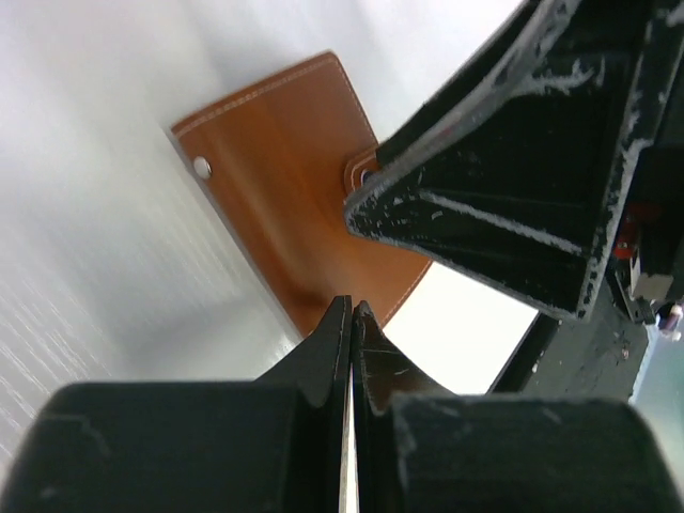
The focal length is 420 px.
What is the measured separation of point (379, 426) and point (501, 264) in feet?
0.31

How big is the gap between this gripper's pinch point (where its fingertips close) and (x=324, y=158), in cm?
5.8

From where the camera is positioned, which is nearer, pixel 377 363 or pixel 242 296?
pixel 377 363

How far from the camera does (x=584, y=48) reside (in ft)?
0.26

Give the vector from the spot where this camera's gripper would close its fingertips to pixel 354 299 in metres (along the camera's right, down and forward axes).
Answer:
(0.002, -0.002, 0.016)

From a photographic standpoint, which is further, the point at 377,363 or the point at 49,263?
the point at 49,263

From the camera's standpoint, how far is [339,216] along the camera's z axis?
16.2 centimetres

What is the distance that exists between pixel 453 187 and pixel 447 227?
14mm

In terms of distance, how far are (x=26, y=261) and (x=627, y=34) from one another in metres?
0.15

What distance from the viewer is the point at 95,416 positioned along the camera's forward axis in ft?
0.10

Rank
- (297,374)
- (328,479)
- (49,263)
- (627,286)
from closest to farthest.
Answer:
(328,479) → (297,374) → (49,263) → (627,286)

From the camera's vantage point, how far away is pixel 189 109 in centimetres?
14.2

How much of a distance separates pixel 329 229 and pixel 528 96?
86 mm

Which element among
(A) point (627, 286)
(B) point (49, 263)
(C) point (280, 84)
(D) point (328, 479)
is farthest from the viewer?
(A) point (627, 286)

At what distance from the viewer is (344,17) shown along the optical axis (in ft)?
0.62

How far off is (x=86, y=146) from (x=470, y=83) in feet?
0.39

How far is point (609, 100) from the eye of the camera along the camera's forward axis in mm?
82

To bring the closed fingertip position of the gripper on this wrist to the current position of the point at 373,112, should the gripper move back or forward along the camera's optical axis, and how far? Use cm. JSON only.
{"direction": "forward", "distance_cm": 4.6}

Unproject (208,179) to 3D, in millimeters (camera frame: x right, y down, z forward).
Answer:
(-45, -25, 135)

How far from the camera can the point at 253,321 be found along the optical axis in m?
0.15

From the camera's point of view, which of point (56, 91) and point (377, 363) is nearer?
point (377, 363)

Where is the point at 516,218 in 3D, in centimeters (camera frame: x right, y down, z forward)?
(4.4, -1.0, 10.9)

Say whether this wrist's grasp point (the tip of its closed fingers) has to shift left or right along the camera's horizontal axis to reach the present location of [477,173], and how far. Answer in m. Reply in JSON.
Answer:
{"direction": "right", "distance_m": 0.033}

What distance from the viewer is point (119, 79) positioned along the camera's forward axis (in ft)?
0.42

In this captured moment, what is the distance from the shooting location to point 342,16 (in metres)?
0.19

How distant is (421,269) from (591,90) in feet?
0.39

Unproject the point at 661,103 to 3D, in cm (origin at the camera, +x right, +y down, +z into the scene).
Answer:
(5.7, -2.8, 7.5)
